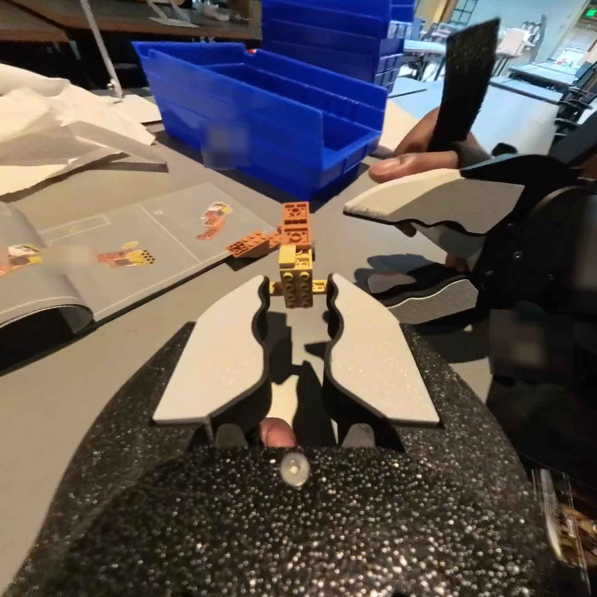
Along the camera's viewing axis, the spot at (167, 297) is twenty-one centimetres out.
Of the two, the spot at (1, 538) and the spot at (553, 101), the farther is the spot at (553, 101).
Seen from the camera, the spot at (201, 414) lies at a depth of six centimetres.
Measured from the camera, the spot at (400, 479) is five centimetres away.
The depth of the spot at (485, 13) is four hundred twenty-four centimetres.
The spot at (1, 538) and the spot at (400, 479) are eighteen centimetres apart.
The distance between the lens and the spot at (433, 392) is seven centimetres.
